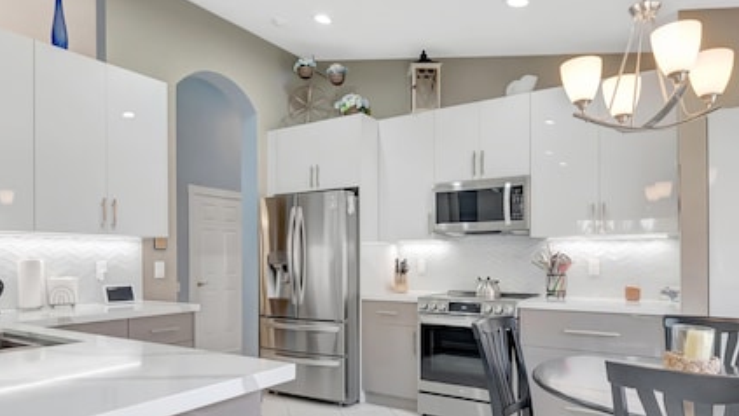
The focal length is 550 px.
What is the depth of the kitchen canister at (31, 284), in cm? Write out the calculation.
Edges: (32, 258), (31, 309)
Actual size ~ 29.2 cm
Apparent size = sqrt((32 - 31)**2 + (309 - 258)**2) = 51 px
Depth = focal length * actual size / apparent size = 550 * 29.2 / 51 = 314.9 cm
